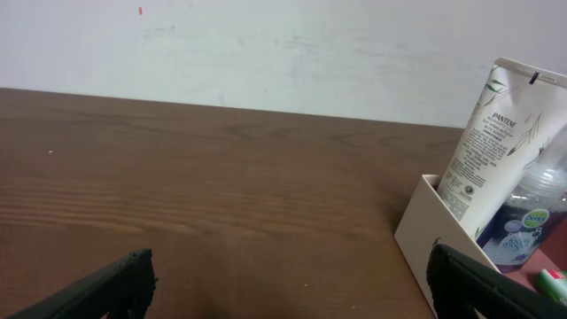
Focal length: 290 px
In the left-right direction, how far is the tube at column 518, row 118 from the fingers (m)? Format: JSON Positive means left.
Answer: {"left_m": -0.177}
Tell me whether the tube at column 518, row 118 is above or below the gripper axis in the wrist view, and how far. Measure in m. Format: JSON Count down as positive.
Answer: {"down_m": -0.006}
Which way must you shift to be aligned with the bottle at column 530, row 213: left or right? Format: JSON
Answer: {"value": "right"}
